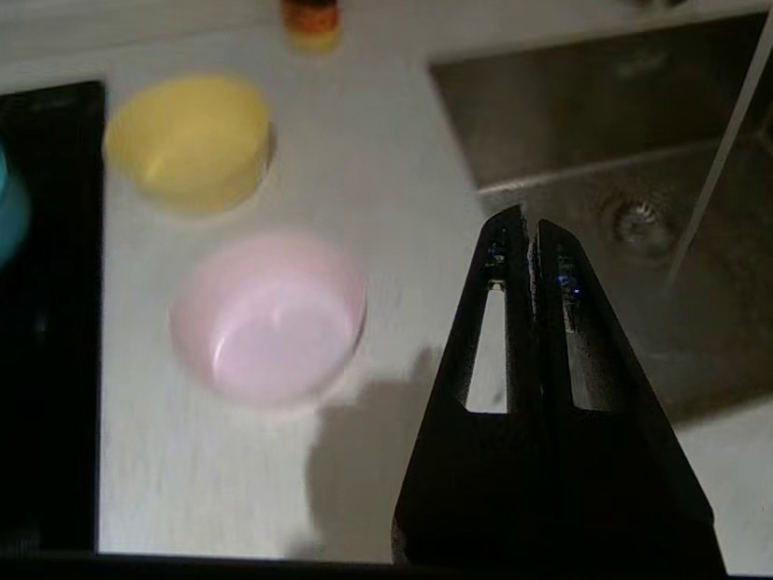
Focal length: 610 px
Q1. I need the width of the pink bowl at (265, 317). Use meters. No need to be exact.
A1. 0.11 meters.

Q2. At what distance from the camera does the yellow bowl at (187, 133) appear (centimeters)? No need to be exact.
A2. 50 centimeters.

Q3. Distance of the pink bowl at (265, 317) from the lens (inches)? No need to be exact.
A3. 17 inches.

